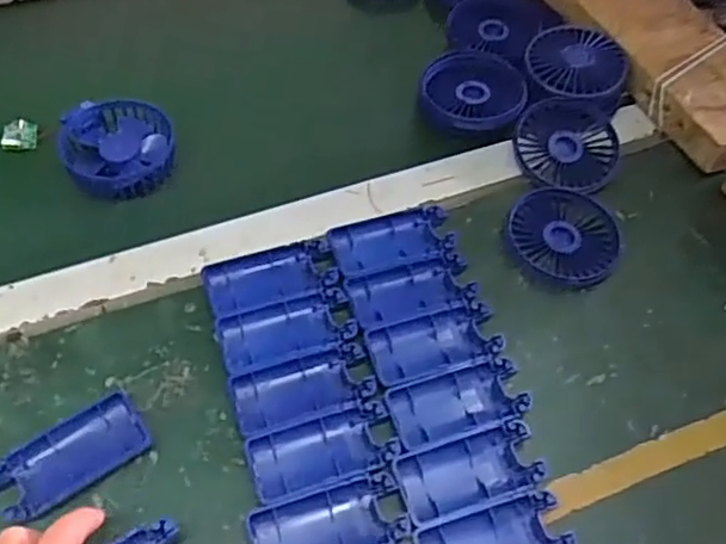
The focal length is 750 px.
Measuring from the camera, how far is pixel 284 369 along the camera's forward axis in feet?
1.666

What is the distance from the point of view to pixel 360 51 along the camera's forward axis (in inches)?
29.10

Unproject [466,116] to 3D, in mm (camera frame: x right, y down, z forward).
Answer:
(87, -132, 635)

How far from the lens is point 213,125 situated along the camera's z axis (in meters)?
0.742

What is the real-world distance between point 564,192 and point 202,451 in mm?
340

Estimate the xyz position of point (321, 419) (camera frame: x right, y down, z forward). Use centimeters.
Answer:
(-2.7, 9.7, 48.9)

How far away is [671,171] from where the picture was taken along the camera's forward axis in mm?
640

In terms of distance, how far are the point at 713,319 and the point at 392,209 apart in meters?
0.255

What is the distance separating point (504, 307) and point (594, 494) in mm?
144

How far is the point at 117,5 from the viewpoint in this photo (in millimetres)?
751

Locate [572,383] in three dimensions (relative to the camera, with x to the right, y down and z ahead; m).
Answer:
(0.146, 0.078, 0.525)

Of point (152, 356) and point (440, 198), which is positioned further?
point (440, 198)

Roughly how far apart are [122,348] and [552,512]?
0.304 m

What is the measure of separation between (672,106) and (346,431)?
38.9cm

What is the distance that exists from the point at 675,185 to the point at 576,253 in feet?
0.411

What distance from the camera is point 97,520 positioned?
0.420 metres

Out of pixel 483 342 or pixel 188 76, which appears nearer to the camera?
pixel 483 342

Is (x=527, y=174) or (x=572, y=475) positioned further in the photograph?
(x=527, y=174)

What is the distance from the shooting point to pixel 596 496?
0.481 meters

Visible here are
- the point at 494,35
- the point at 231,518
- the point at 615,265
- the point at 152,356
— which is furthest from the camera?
the point at 494,35

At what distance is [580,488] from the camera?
0.484 meters

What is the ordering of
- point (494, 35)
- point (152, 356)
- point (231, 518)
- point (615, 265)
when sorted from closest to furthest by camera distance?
point (231, 518), point (152, 356), point (615, 265), point (494, 35)

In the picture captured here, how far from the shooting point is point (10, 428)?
47.8cm
